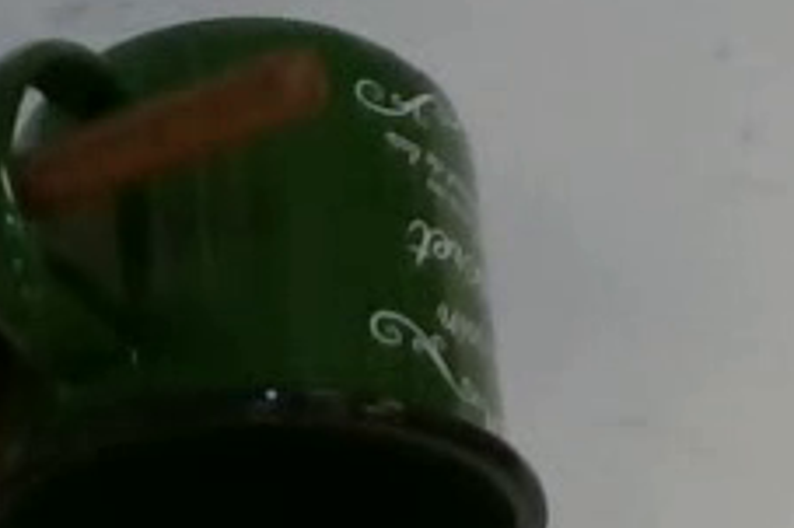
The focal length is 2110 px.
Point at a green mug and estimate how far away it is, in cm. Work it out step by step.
Location: (253, 466)
Edge pixels: (9, 352), (488, 327)
Span in pixels = √((488 − 9)² + (352 − 327)²) = 480 px
True span ≈ 7.5 cm
Depth = focal length × true span ÷ span in pixels = 2110 × 7.5 ÷ 480 = 33.0 cm
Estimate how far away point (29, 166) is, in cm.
29.7
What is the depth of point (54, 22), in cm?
48.9
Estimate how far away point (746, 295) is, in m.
0.446
